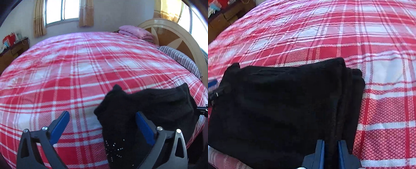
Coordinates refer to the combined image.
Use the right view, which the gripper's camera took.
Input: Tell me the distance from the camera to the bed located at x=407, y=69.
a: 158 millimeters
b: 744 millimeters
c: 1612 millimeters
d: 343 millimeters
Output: a
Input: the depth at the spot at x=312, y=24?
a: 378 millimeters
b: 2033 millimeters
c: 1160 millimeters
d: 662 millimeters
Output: a
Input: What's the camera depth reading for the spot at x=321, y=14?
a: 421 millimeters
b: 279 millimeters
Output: a
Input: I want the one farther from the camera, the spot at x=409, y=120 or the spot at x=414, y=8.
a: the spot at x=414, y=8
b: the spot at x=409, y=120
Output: a
